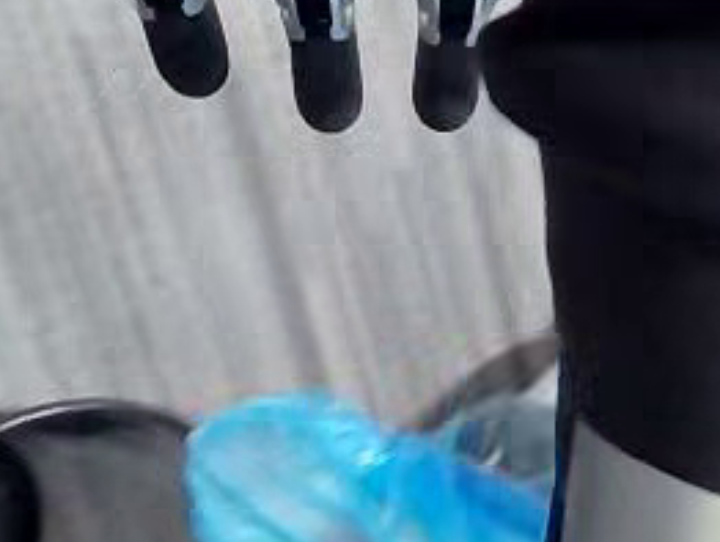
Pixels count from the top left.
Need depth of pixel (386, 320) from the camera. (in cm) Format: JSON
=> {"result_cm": 91.4}
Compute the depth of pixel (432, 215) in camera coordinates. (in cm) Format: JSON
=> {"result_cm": 97.2}
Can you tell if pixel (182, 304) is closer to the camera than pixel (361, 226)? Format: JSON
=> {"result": true}
